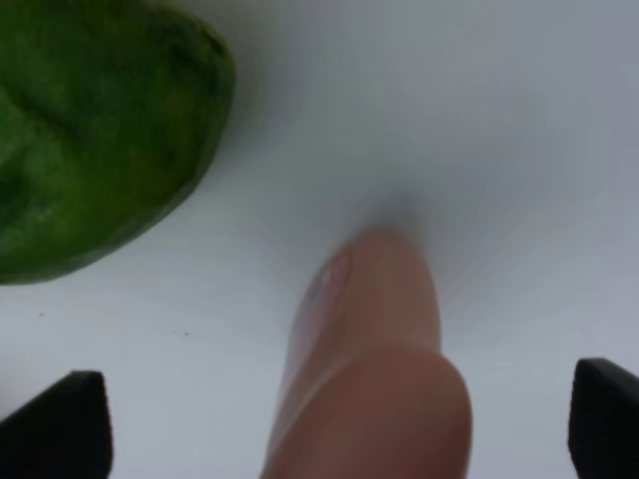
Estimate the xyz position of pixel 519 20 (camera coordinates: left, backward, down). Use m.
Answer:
(-0.054, -0.168, -0.060)

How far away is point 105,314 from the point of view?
0.194m

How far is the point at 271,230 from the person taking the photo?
18.5 cm

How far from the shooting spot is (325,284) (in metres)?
0.180

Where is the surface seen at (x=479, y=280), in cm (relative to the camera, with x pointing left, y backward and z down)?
(-4.8, -18.7, 1.2)

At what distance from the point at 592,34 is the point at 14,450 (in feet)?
0.548

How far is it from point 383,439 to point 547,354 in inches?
4.05

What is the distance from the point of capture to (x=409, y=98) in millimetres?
174

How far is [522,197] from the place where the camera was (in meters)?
0.180

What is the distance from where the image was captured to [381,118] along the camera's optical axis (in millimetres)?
176

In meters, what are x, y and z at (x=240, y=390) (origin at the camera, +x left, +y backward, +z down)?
(0.027, -0.200, 0.049)

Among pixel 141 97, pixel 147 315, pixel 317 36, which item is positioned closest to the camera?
pixel 141 97

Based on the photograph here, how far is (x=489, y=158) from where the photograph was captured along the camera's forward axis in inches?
6.99

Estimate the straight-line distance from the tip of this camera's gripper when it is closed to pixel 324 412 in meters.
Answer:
0.006

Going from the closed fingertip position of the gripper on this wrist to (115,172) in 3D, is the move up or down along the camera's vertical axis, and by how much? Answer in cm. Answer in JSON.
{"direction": "up", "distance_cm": 4.4}

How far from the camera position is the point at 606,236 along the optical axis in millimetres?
182

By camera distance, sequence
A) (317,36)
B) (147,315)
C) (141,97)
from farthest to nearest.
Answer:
1. (147,315)
2. (317,36)
3. (141,97)

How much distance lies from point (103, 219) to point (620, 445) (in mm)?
107

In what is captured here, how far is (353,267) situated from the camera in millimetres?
175

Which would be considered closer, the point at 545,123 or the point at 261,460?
the point at 545,123

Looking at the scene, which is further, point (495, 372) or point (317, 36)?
point (495, 372)

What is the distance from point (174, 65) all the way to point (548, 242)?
11.8 centimetres

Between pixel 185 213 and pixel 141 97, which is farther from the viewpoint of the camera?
pixel 185 213

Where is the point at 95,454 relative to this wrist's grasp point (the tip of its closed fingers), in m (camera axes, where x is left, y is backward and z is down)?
(0.044, 0.007, 0.009)

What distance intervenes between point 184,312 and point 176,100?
82 mm

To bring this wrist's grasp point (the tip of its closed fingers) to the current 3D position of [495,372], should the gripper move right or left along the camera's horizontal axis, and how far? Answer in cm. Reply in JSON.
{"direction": "right", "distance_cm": 5.3}
